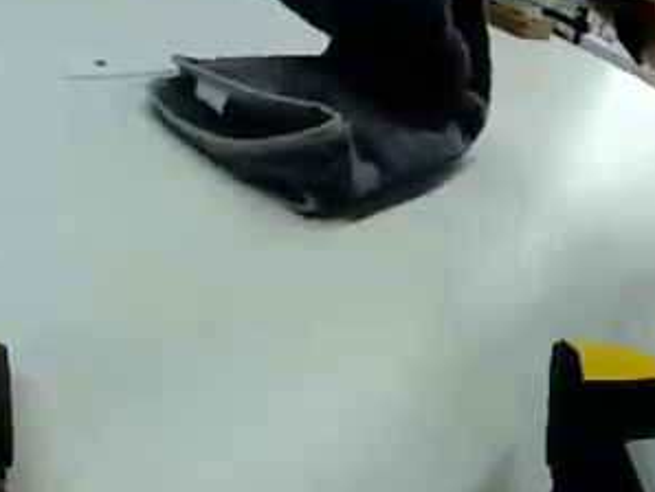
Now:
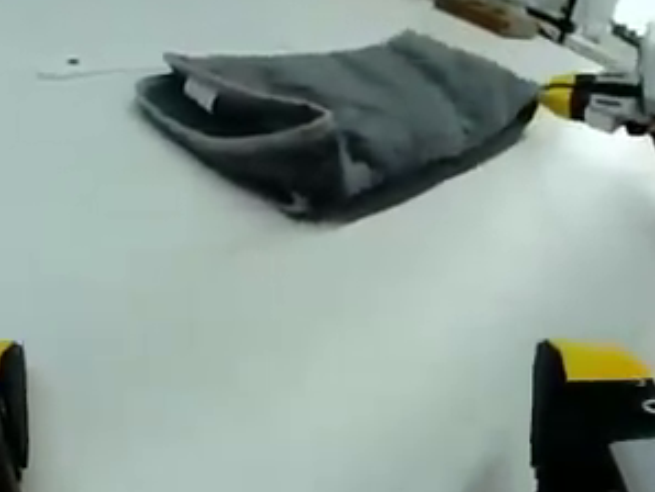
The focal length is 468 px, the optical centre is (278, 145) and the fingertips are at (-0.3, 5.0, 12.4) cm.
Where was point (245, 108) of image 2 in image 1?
[255, 110]
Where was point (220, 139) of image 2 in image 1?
[231, 140]
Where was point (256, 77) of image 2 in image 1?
[265, 79]
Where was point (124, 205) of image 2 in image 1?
[137, 204]
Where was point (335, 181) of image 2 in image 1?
[344, 181]
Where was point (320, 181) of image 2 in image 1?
[330, 181]
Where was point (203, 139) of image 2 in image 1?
[214, 140]
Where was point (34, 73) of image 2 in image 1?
[47, 74]
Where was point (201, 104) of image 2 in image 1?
[211, 106]
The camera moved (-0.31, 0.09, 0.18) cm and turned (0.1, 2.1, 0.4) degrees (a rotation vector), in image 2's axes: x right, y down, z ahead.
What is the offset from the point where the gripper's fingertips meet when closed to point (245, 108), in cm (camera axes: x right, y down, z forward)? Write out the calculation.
In image 1: (255, 110)
Lens distortion: small
With the camera's turn undone = (255, 110) rotated by (-0.1, -2.1, -0.4) degrees = (238, 111)
Disparity in x = 238 - 245 = -7 px, too small to triangulate
Depth by eye ≈ 24.1 cm
Right of the camera = (x - centre x) * depth / focal length = (245 - 278) * 24.1 / 468 = -1.7 cm
Down from the camera = (y - centre y) * depth / focal length = (108 - 145) * 24.1 / 468 = -1.9 cm
Offset = (right, down, depth) - fingertips = (-1.7, -1.9, 24.1) - (-0.3, 5.0, 12.4) = (-1.4, -6.9, 11.7) cm
Between the fingers? no
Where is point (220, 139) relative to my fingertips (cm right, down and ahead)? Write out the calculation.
In image 1: (231, 140)
Lens distortion: small
With the camera's turn undone = (231, 140) rotated by (-0.1, -2.1, -0.4) degrees = (214, 141)
Disparity in x = 214 - 220 = -6 px, too small to triangulate
Depth by eye ≈ 23.2 cm
Right of the camera = (x - centre x) * depth / focal length = (220 - 278) * 23.2 / 468 = -2.9 cm
Down from the camera = (y - centre y) * depth / focal length = (139 - 145) * 23.2 / 468 = -0.3 cm
Offset = (right, down, depth) - fingertips = (-2.9, -0.3, 23.2) - (-0.3, 5.0, 12.4) = (-2.6, -5.3, 10.8) cm
Between the fingers? no
